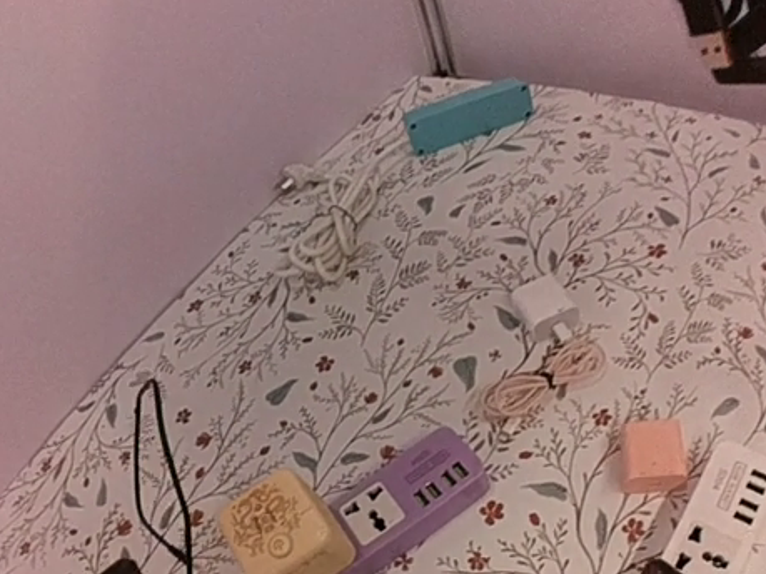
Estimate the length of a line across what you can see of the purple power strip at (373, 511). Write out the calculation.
Physical size ≈ 5.4 cm
Edges: (355, 488), (404, 552)
Size in the image = √((404 − 355)² + (552 − 488)²) = 81 px
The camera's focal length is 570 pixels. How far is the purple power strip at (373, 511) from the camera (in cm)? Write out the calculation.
Distance = focal length × physical size ÷ size in the image = 570 × 5.4 ÷ 81 = 38.0 cm
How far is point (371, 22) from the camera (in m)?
0.731
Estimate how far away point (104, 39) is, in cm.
45.8
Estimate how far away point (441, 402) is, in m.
0.434
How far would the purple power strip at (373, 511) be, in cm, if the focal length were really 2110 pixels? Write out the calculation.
Distance = focal length × physical size ÷ size in the image = 2110 × 5.4 ÷ 81 = 140.7 cm
